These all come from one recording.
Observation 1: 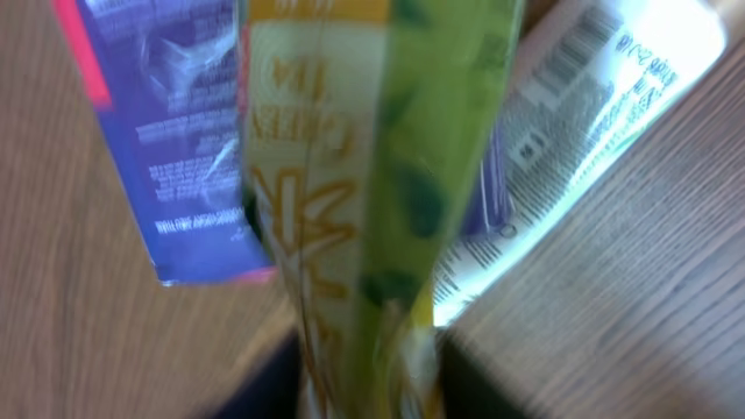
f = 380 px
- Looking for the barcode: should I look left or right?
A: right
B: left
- A
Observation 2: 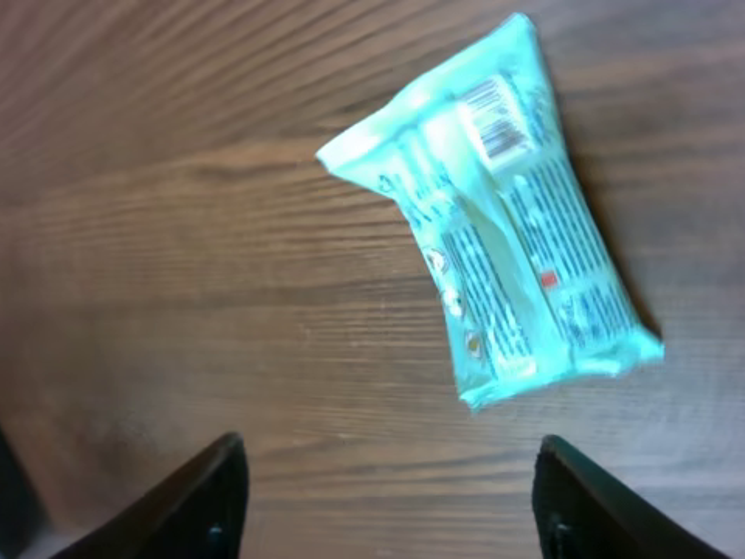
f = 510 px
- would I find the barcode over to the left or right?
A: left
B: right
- B
